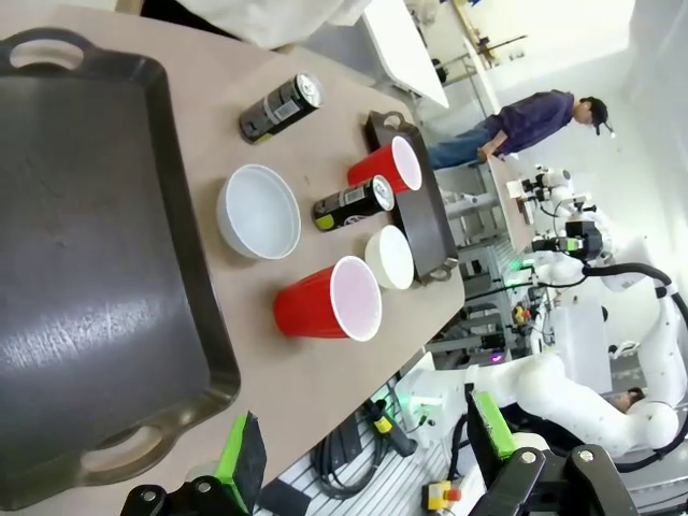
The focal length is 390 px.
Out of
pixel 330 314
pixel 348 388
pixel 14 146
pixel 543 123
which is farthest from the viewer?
pixel 543 123

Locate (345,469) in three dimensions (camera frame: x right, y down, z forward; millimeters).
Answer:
(20, 418, 730)

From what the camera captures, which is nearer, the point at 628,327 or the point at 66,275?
the point at 66,275

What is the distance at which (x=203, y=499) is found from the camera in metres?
0.086

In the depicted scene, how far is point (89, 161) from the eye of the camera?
312 millimetres

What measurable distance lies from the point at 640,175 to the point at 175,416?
4.557 metres

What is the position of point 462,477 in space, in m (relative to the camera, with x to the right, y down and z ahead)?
(0.417, 0.694, 1.105)

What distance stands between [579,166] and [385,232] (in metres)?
3.879

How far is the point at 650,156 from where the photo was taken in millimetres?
3054

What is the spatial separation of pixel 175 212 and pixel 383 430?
677 millimetres

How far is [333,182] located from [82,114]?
424 mm

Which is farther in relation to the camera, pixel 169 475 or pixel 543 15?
pixel 543 15

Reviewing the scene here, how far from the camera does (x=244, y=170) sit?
0.428 m

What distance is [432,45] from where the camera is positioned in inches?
137.68

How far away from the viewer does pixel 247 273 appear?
18.26 inches

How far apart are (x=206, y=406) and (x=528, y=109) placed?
8.452ft

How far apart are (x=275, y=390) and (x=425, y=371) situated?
2.193 feet

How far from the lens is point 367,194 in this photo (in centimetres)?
50.3

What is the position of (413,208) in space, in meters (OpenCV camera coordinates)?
(0.175, -0.132, 0.863)

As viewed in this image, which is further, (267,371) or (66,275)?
(267,371)

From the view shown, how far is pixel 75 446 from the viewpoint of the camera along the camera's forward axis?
24.8 cm

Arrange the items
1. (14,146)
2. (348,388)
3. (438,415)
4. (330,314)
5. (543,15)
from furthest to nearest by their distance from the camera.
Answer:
(543,15)
(438,415)
(348,388)
(330,314)
(14,146)

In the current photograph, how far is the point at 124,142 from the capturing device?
1.144ft
